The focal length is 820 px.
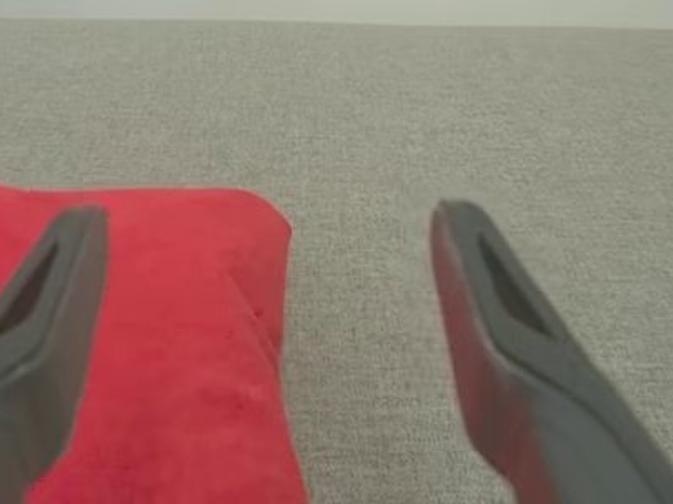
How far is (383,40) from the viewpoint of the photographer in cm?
43.3

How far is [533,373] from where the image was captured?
0.277 feet

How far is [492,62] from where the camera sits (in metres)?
0.410

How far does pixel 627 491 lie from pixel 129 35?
38.8cm

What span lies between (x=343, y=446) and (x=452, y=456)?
2.7 centimetres

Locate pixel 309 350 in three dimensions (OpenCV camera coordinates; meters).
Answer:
(-0.008, 0.028, 0.234)

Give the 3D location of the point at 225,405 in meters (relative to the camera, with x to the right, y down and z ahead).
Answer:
(-0.025, 0.035, 0.187)

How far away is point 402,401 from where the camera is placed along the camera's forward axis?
0.730ft

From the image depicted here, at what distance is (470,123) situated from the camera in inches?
13.69

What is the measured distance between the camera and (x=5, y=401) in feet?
0.256

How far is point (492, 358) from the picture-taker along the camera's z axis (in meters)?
0.088

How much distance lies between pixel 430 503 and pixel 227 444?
0.054 m

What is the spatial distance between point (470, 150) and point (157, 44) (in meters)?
0.176

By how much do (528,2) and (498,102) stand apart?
286 mm

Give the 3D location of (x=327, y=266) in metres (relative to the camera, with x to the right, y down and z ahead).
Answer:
(-0.003, 0.004, 0.262)

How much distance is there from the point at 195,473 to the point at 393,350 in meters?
0.079

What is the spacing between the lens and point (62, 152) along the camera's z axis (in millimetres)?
304

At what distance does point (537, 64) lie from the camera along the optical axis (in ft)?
1.358
